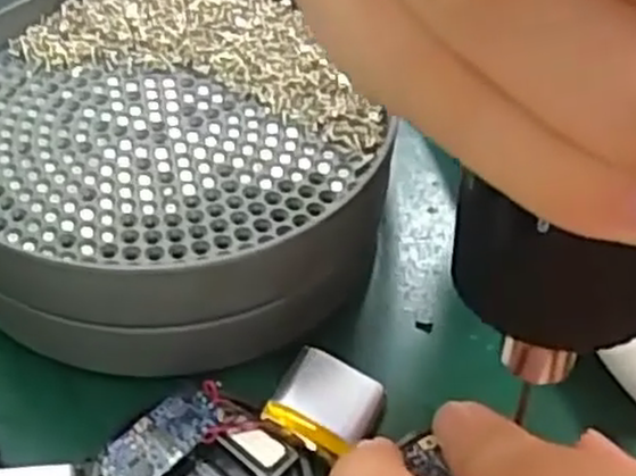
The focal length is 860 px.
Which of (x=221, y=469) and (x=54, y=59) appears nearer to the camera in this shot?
(x=221, y=469)

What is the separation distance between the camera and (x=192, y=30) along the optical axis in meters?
0.232

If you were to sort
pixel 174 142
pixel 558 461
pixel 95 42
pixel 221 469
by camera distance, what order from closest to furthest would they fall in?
pixel 558 461, pixel 221 469, pixel 174 142, pixel 95 42

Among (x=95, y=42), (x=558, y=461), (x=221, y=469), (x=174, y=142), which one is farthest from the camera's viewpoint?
(x=95, y=42)

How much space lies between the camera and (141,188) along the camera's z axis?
0.197 metres

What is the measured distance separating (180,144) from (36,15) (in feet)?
0.215

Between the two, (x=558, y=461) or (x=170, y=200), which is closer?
(x=558, y=461)

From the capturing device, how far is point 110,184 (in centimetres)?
19.7

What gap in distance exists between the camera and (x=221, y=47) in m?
0.229

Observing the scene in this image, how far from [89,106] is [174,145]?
28 mm

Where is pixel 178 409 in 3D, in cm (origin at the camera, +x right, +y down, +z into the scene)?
(-3.0, 3.7, 18.0)

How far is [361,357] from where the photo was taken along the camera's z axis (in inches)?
7.92

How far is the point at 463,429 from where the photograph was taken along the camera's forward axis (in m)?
0.169

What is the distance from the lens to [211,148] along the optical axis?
0.208 m

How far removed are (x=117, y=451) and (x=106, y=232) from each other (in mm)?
48

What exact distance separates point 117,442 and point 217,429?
21 mm

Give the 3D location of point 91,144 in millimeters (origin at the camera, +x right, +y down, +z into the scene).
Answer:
(-56, -23, 207)

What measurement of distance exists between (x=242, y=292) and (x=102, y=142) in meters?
0.061

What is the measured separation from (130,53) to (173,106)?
0.024 metres

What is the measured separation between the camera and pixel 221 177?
0.201 m

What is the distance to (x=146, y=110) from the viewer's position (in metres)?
0.216

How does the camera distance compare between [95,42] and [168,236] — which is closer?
[168,236]

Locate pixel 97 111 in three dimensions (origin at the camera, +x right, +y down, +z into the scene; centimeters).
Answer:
(-5.7, -3.3, 21.5)
